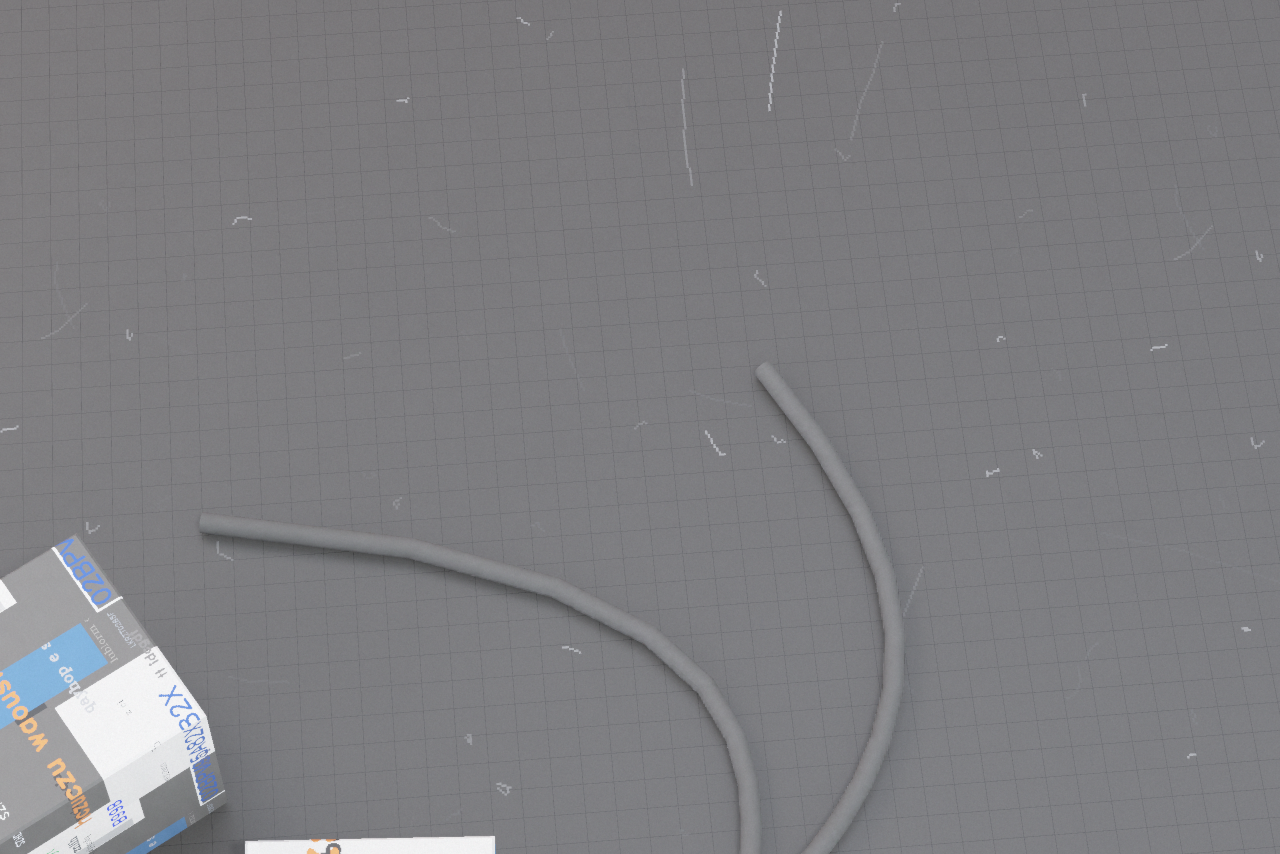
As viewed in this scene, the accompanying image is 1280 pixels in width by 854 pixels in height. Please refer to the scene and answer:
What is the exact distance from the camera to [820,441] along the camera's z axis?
105.4cm

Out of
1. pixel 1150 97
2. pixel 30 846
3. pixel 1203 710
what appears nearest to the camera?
pixel 30 846

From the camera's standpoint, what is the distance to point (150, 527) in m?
1.04

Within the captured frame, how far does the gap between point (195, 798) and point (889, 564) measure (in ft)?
0.73

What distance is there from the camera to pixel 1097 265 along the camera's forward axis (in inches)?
43.03

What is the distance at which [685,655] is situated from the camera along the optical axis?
101.9cm

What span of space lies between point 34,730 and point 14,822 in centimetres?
2.8

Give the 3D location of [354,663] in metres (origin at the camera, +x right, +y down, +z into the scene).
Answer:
(-0.087, 0.072, 1.023)

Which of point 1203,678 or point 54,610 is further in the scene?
point 1203,678

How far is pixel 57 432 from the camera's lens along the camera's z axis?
1059mm

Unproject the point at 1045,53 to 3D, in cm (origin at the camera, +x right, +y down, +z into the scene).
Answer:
(13.6, -12.5, 113.2)

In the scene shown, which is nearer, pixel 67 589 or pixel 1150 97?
pixel 67 589

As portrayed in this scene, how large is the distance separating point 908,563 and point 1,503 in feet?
0.92

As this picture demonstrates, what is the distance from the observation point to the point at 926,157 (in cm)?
111.2

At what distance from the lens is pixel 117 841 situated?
3.191 ft

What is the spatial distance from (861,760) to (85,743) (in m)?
0.23

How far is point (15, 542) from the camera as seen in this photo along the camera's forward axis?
3.414 feet

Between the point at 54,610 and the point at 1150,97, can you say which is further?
the point at 1150,97

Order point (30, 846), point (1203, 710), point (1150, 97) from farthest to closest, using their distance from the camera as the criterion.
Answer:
point (1150, 97) > point (1203, 710) > point (30, 846)

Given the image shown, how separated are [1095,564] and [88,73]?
1.215 ft

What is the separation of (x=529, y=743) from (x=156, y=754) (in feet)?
0.40

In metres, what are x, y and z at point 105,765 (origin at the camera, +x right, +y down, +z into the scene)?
(-0.148, 0.094, 0.935)

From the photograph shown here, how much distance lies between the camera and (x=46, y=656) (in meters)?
0.95
